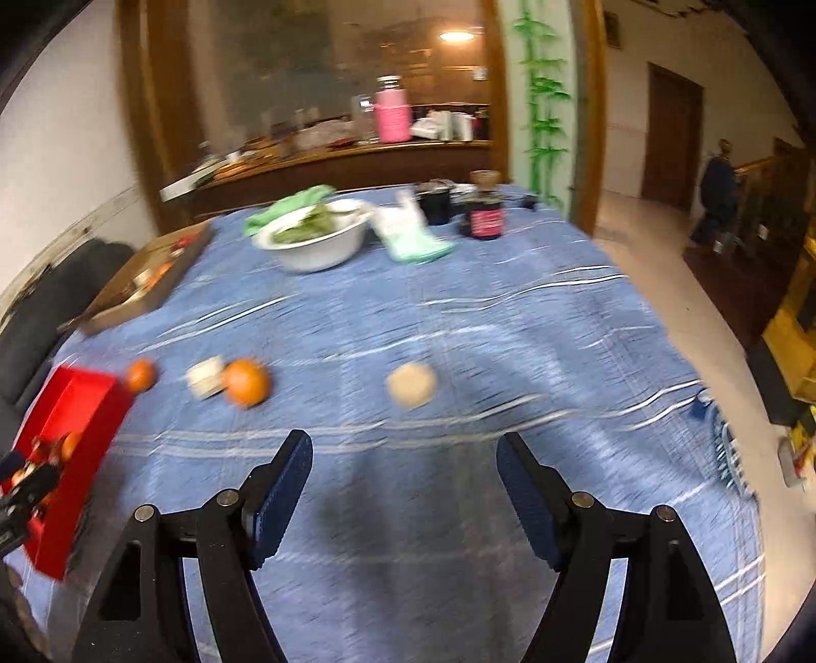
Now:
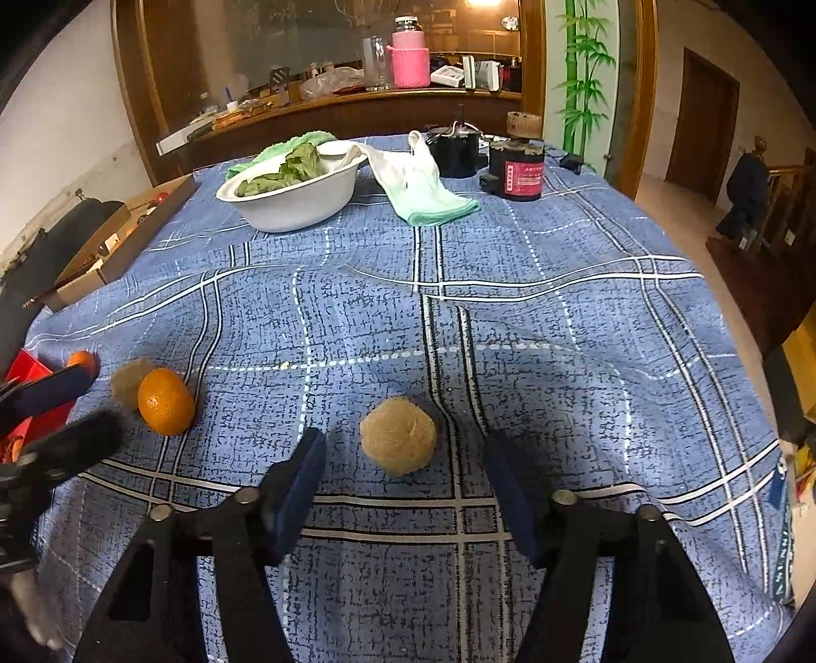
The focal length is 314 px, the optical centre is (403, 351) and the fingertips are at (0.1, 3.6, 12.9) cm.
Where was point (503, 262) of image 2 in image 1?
[473, 285]
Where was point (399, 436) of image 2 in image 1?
[414, 382]
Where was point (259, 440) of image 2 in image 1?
[317, 401]
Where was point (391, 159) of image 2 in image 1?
[386, 215]
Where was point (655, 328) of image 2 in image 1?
[582, 316]
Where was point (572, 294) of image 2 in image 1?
[519, 300]
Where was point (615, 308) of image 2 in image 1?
[551, 306]
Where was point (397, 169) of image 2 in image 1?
[391, 222]
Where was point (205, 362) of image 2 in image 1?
[269, 359]
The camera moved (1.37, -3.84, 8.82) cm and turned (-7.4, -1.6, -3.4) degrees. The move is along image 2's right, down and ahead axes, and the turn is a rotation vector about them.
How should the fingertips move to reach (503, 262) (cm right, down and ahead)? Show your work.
In image 1: (473, 285)
Lens distortion: too large to triangulate
Depth ≈ 20.4 cm
Right of the camera ≈ 7.0 cm
Down from the camera ≈ -6.2 cm
Offset = (right, down, depth) - fingertips = (7.0, -6.2, 20.4) - (0.1, 3.6, 12.9) = (6.9, -9.8, 7.5) cm
Between the fingers? no
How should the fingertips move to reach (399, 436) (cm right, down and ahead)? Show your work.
In image 1: (414, 382)
Lens distortion: small
With the camera's turn undone = (414, 382) rotated by (7.4, 1.6, 3.4) degrees = (422, 342)
Parallax in y = 342 - 436 = -94 px
Pixels from centre = 342 - 351 = -9 px
Depth = (focal length * move down - pixels from centre * move ahead) / parallax = (314 * (-3.84) - (-9) * 8.82) / (-94) = (-1205.76 - (-79.38)) / (-94) = -1126.38 / (-94) = 12.0 cm
Right of the camera = (x - centre x) * depth / focal length = (399 - 403) * 12.0 / 314 = -0.2 cm
Down from the camera = (y - centre y) * depth / focal length = (436 - 351) * 12.0 / 314 = 3.2 cm
Offset = (right, down, depth) - fingertips = (-0.2, 3.2, 12.0) - (0.1, 3.6, 12.9) = (-0.3, -0.4, -0.9) cm
Between the fingers? yes
